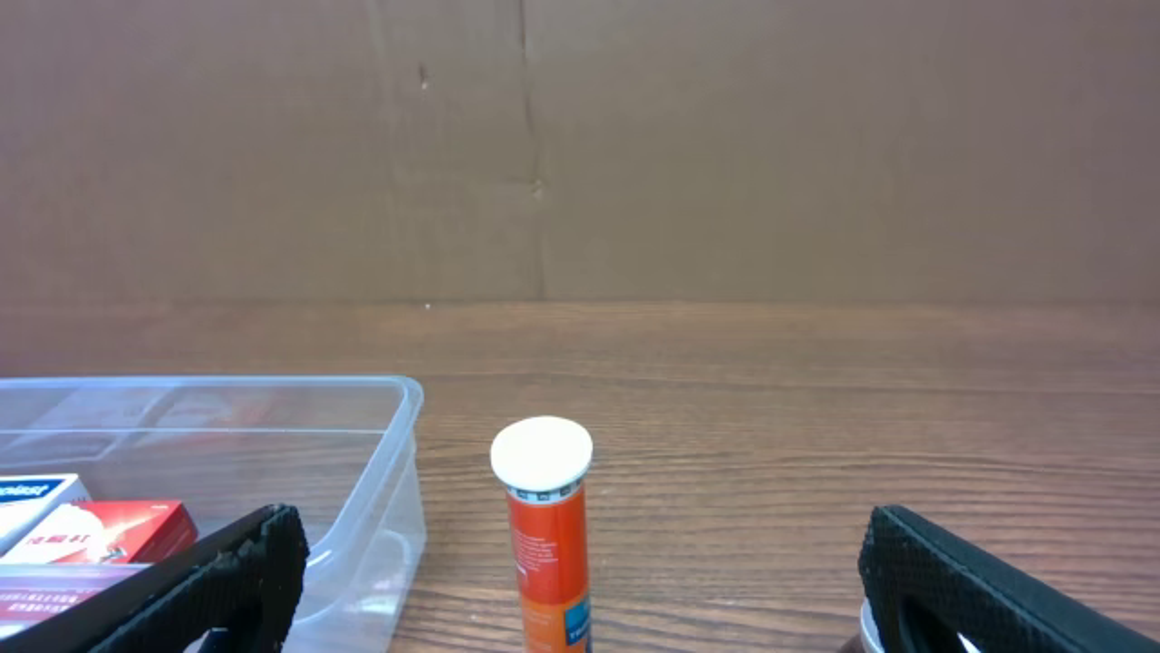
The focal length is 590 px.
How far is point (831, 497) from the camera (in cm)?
35.9
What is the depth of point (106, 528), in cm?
30.9
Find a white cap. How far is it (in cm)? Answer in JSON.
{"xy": [541, 450], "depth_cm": 19.7}
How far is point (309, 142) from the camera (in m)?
0.591
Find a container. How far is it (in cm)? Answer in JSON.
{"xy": [227, 443], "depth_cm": 34.6}
